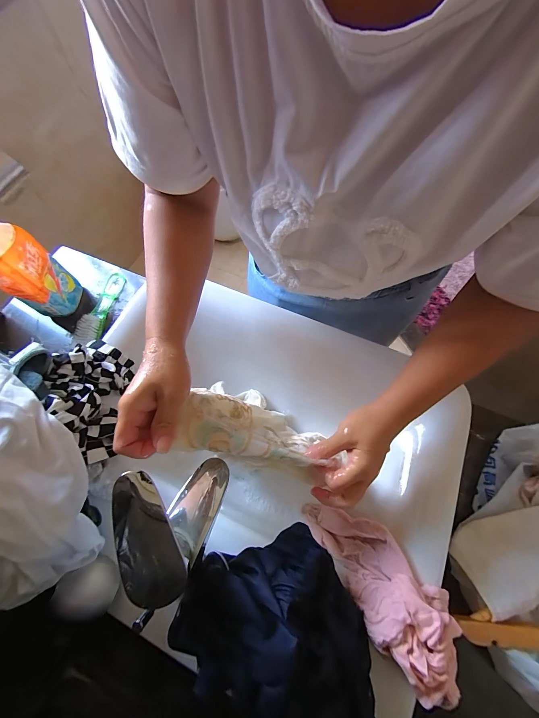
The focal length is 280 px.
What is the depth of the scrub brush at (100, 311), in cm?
57.5
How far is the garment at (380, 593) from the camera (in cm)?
33.9
